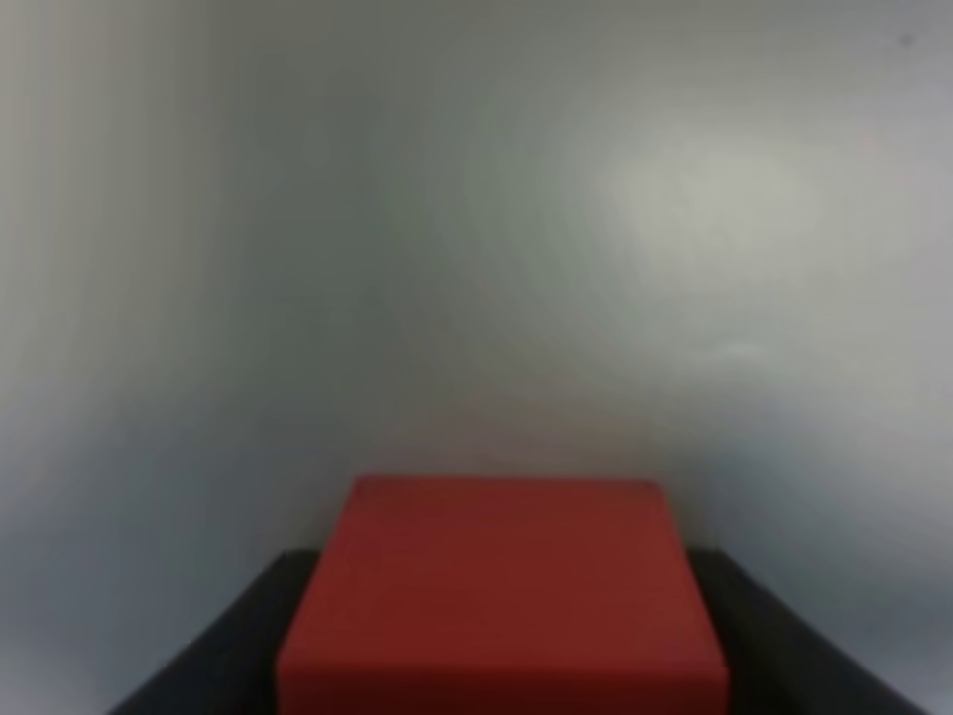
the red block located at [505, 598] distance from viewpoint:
9 centimeters
